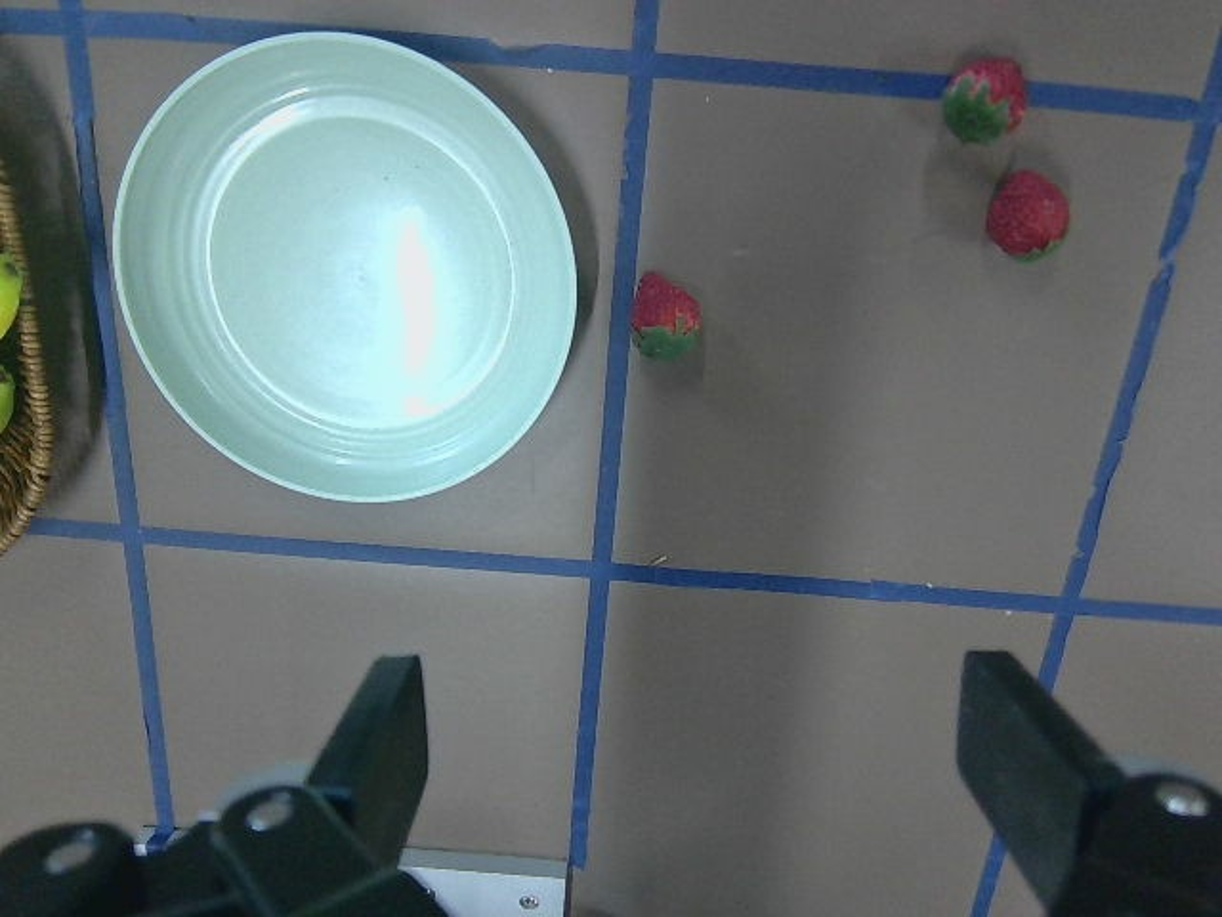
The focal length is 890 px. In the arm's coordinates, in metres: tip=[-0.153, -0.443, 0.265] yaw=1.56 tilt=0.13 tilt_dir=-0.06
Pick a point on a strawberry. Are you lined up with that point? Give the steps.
Strawberry: at (986, 94)
Going straight down, the gripper lands at: (667, 362)
Offset right in the image ≈ 0.123 m
Offset up in the image ≈ 0.106 m
Image right, in the arm's axes = (cos(yaw), sin(yaw)) = (cos(1.56), sin(1.56)) = (0.011, 1.000)
Image up, in the arm's axes = (-sin(yaw), cos(yaw)) = (-1.000, 0.011)
Move = offset right * image right + offset up * image up = 0.123 * (0.011, 1.000) + 0.106 * (-1.000, 0.011) = (-0.105, 0.124) m
New position = tip + move = (-0.153, -0.443) + (-0.105, 0.124) = (-0.258, -0.319) m
Length of the move = sqrt((-0.105)^2 + 0.124^2) = 0.162 m
Lined up (within 0.02 m)? 0.162 >= 0.02, so no
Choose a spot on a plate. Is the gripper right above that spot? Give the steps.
Plate: at (346, 276)
Going straight down, the gripper lands at: (667, 362)
Offset right in the image ≈ -0.142 m
Offset up in the image ≈ 0.037 m
Image right, in the arm's axes = (cos(yaw), sin(yaw)) = (cos(1.56), sin(1.56)) = (0.011, 1.000)
Image up, in the arm's axes = (-sin(yaw), cos(yaw)) = (-1.000, 0.011)
Move = offset right * image right + offset up * image up = -0.142 * (0.011, 1.000) + 0.037 * (-1.000, 0.011) = (-0.039, -0.142) m
New position = tip + move = (-0.153, -0.443) + (-0.039, -0.142) = (-0.192, -0.585) m
Length of the move = sqrt((-0.039)^2 + (-0.142)^2) = 0.147 m
Lined up (within 0.02 m)? 0.147 >= 0.02, so no
